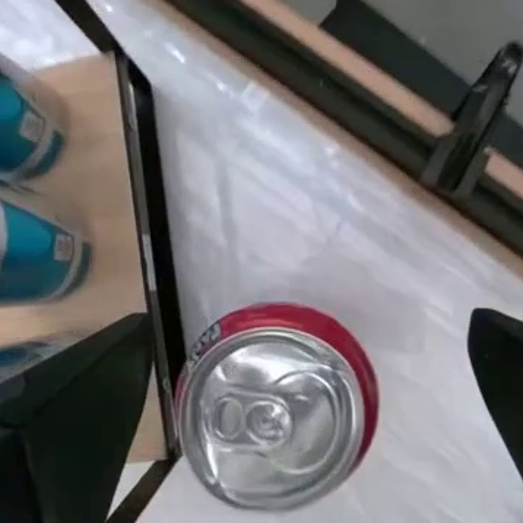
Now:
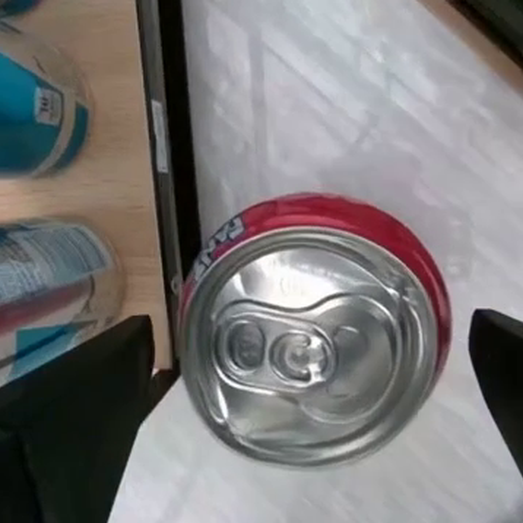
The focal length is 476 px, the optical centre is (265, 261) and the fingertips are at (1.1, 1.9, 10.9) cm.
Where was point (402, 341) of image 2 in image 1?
[339, 403]
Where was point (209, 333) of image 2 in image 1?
[201, 411]
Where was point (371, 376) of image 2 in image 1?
[320, 432]
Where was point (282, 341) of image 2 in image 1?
[255, 411]
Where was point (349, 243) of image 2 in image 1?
[297, 337]
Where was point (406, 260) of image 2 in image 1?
[343, 345]
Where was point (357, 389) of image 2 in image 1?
[311, 443]
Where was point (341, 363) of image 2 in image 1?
[297, 424]
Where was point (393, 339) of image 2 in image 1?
[332, 403]
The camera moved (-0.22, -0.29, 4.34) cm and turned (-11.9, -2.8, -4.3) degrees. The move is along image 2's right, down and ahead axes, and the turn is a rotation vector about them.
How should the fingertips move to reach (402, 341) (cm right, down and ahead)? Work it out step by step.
Match in image 1: (339, 403)
Lens distortion: small
Corrected for the turn = (339, 403) rotated by (11.9, 2.8, 4.3) degrees = (353, 307)
Parallax in x = 353 − 402 = -49 px
Pixels from centre = 353 − 265 = 88 px
Depth = (focal length × move right − pixels from centre × move ahead) ÷ parallax = (476 × (-0.22) − 88 × 4.34) ÷ (-49) = (-104.72 − 381.92) ÷ (-49) = -486.64 ÷ (-49) = 9.9 cm
Right of the camera = (x − centre x) × depth ÷ focal length = (402 − 265) × 9.9 ÷ 476 = 2.8 cm
Down from the camera = (y − centre y) × depth ÷ focal length = (341 − 261) × 9.9 ÷ 476 = 1.7 cm
From the fingertips = (right, down, depth) − fingertips = (2.8, 1.7, 9.9) − (1.1, 1.9, 10.9) = (1.7, -0.2, -1.0) cm
Between the fingers? yes
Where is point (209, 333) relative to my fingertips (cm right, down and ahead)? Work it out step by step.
Match in image 1: (201, 411)
Lens distortion: small
Corrected for the turn = (201, 411) rotated by (11.9, 2.8, 4.3) degrees = (220, 303)
Parallax in y = 303 − 333 = -30 px
Pixels from centre = 303 − 261 = 42 px
Depth = (focal length × move down − pixels from centre × move ahead) ÷ parallax = (476 × (-0.29) − 42 × 4.34) ÷ (-30) = (-138.04 − 182.28) ÷ (-30) = -320.32 ÷ (-30) = 10.7 cm
Right of the camera = (x − centre x) × depth ÷ focal length = (209 − 265) × 10.7 ÷ 476 = -1.3 cm
Down from the camera = (y − centre y) × depth ÷ focal length = (333 − 261) × 10.7 ÷ 476 = 1.6 cm
From the fingertips = (right, down, depth) − fingertips = (-1.3, 1.6, 10.7) − (1.1, 1.9, 10.9) = (-2.4, -0.3, -0.2) cm
Between the fingers? maybe
